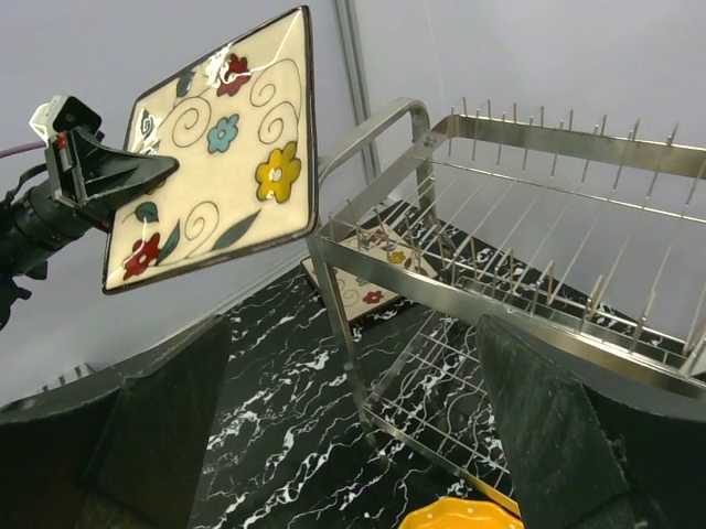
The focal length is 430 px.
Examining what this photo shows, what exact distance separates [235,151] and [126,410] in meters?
0.29

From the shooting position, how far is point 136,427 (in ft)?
0.29

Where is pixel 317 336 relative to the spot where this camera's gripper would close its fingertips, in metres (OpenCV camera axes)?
(-0.070, 0.101, 0.625)

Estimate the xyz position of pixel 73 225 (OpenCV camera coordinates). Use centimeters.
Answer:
(-26.4, -4.1, 39.7)

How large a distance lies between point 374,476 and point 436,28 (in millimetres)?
675

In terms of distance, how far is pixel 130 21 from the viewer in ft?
2.04

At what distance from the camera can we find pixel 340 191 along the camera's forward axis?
1.02 metres

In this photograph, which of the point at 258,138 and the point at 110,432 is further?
the point at 258,138

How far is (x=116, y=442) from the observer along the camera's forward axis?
8.0 cm

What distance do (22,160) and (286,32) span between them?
506 mm

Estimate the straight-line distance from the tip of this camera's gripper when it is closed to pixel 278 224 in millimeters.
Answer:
160

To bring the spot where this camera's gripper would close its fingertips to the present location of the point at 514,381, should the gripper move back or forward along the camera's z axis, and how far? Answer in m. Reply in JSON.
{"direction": "back", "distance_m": 0.035}

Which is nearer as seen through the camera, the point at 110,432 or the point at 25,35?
the point at 110,432

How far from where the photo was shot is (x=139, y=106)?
16.61 inches

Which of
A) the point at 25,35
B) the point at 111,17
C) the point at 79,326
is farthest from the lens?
the point at 79,326

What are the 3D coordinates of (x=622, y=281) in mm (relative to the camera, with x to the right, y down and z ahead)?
(413, 19, 667)

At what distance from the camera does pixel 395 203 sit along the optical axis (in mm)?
1028

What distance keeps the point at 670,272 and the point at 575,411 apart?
645mm

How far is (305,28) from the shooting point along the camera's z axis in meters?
0.34

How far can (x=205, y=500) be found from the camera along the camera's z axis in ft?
1.95

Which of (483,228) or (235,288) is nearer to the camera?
(483,228)

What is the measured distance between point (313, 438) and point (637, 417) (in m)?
0.62

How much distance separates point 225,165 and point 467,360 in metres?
0.50

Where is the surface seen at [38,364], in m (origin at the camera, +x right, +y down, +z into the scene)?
(-0.578, 0.172, 0.773)

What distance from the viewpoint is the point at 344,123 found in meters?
0.94

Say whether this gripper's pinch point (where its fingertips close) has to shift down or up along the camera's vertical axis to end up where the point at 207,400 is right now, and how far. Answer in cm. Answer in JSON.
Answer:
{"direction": "down", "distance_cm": 2.0}

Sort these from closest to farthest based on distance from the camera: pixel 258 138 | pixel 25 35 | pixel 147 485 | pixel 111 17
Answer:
1. pixel 147 485
2. pixel 258 138
3. pixel 25 35
4. pixel 111 17
